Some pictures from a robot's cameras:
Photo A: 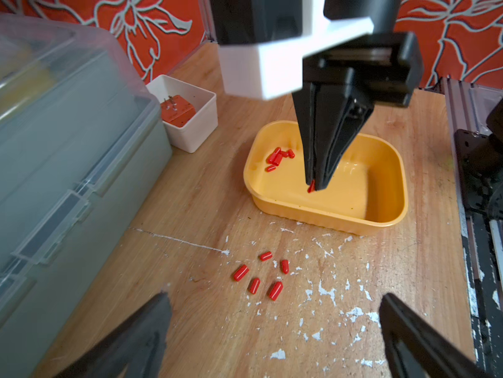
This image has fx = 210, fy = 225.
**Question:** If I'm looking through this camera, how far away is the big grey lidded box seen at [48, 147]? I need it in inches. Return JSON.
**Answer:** {"estimate_in": 9.6}

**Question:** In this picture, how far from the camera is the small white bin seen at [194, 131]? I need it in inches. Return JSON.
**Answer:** {"estimate_in": 16.2}

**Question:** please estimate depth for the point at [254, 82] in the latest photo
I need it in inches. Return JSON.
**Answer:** {"estimate_in": 3.7}

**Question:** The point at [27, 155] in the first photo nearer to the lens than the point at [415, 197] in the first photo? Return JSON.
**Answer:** {"estimate": true}

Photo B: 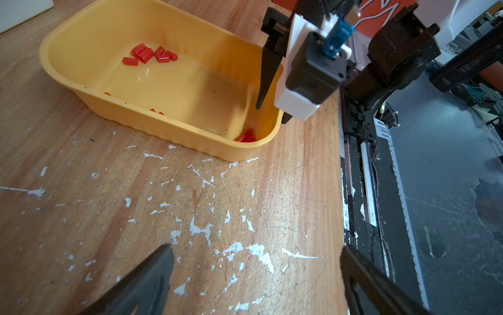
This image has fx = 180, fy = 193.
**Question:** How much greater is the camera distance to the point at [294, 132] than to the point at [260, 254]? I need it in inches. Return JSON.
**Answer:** {"estimate_in": 3.7}

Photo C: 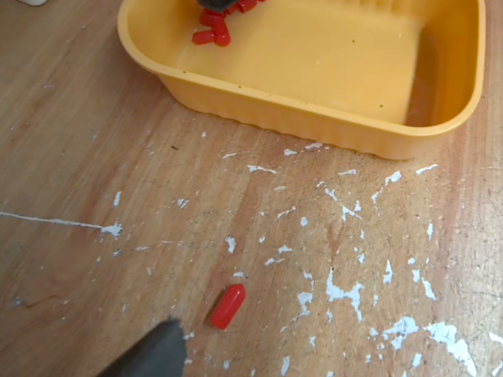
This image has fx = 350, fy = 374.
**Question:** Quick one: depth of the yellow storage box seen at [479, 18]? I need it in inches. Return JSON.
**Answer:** {"estimate_in": 8.4}

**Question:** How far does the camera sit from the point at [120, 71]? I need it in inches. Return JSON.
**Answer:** {"estimate_in": 12.4}

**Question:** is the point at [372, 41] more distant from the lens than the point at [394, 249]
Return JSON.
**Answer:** {"estimate": true}

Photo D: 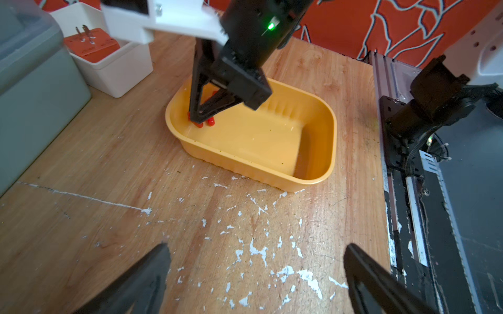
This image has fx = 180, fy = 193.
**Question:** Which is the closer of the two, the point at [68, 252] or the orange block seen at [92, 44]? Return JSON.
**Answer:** {"estimate": "point at [68, 252]"}

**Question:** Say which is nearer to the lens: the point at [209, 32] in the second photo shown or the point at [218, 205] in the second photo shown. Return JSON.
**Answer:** {"estimate": "point at [218, 205] in the second photo shown"}

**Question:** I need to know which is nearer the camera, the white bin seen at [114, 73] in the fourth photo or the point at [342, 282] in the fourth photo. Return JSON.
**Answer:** {"estimate": "point at [342, 282] in the fourth photo"}

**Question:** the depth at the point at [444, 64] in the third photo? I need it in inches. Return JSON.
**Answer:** {"estimate_in": 10.5}

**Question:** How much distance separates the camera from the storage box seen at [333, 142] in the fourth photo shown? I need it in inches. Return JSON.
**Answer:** {"estimate_in": 10.4}

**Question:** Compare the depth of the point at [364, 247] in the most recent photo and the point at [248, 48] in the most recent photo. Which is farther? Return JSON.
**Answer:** {"estimate": "point at [364, 247] in the most recent photo"}

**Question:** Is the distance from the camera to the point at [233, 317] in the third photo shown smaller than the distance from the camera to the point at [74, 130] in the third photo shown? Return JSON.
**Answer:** {"estimate": true}

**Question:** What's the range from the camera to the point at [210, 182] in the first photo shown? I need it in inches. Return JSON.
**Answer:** {"estimate_in": 15.8}

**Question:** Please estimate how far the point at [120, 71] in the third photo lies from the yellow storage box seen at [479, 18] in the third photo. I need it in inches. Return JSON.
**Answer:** {"estimate_in": 11.2}

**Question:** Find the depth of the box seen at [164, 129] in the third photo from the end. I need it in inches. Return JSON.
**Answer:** {"estimate_in": 7.7}

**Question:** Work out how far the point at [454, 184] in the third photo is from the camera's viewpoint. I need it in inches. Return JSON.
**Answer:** {"estimate_in": 9.5}

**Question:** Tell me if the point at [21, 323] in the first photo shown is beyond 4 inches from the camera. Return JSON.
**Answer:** {"estimate": true}

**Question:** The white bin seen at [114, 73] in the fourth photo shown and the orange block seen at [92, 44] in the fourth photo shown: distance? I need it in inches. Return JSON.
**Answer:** {"estimate_in": 2.1}

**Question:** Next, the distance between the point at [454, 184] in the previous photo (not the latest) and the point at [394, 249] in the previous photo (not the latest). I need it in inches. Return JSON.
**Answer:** {"estimate_in": 2.7}

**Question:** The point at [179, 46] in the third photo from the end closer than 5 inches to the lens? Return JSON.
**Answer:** {"estimate": false}

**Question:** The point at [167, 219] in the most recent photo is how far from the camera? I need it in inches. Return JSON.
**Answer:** {"estimate_in": 9.2}

